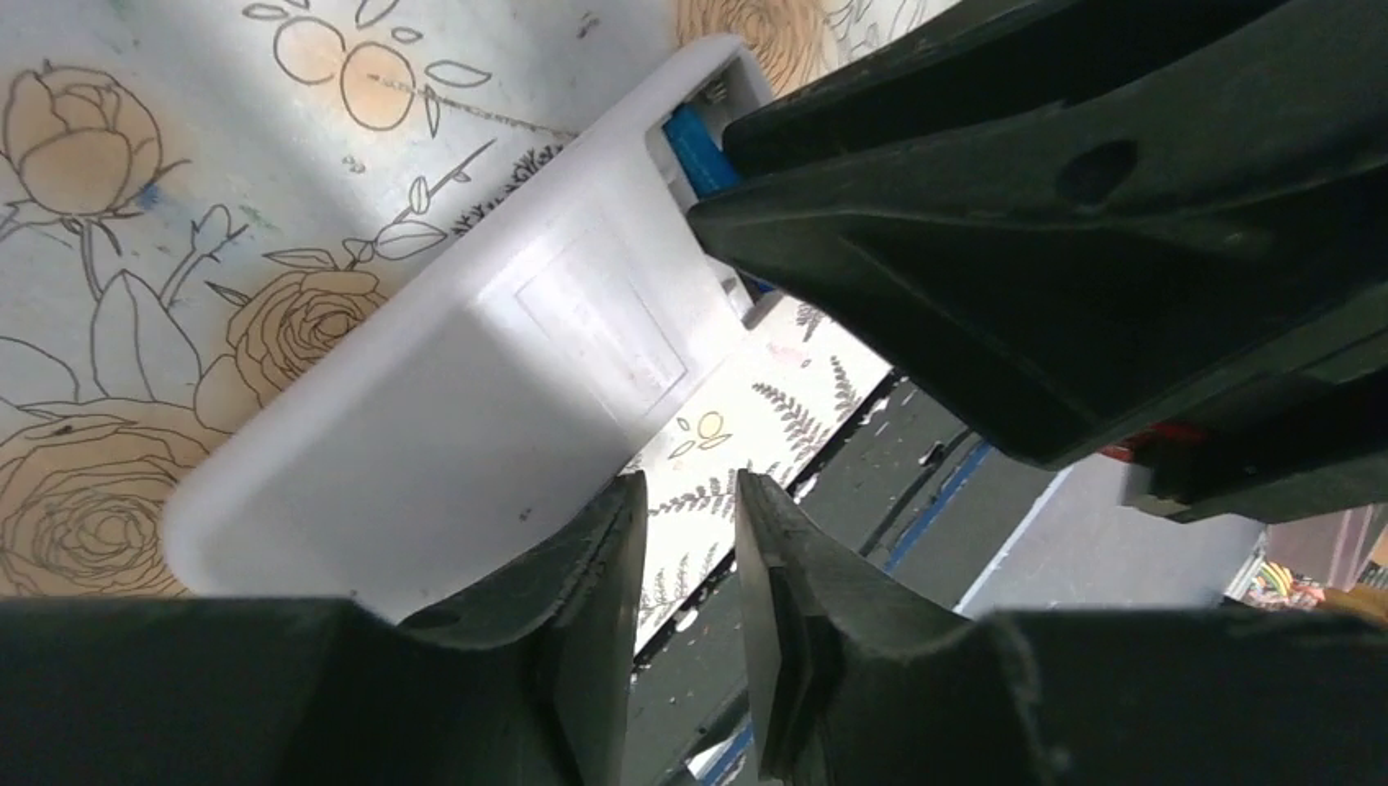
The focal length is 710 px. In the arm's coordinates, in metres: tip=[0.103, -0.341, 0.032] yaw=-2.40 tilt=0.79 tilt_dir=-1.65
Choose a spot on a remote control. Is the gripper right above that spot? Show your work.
Remote control: at (444, 426)
Where the gripper would land: (634, 454)
Error right in the image ≈ -0.046 m
Error up in the image ≈ 0.025 m
Image right, in the arm's axes = (cos(yaw), sin(yaw)) = (cos(-2.40), sin(-2.40)) = (-0.737, -0.675)
Image up, in the arm's axes = (-sin(yaw), cos(yaw)) = (0.675, -0.737)
Move = error right × image right + error up × image up = -0.046 × (-0.737, -0.675) + 0.025 × (0.675, -0.737) = (0.051, 0.013) m
New position = tip + move = (0.103, -0.341) + (0.051, 0.013) = (0.154, -0.328) m
Length of the move = √(0.051² + 0.013²) = 0.053 m
Lined up (within 0.02 m)? 0.053 ≥ 0.02, so no
